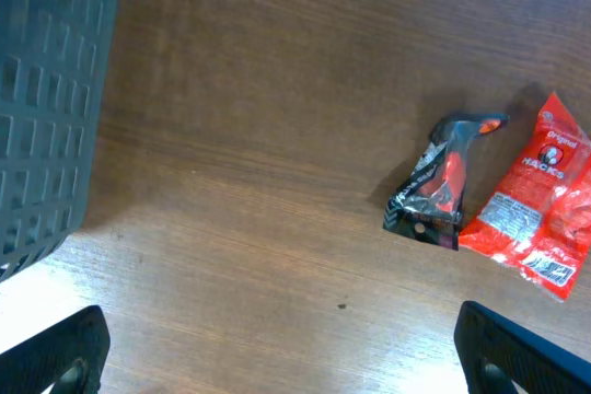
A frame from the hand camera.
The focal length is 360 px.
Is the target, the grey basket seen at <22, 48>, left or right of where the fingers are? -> left
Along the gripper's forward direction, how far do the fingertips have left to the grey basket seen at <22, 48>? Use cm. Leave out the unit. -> 17.3
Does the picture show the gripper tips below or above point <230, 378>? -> above
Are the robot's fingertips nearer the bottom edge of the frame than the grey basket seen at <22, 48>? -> yes
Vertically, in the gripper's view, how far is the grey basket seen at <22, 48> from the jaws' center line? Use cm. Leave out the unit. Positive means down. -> -5.9
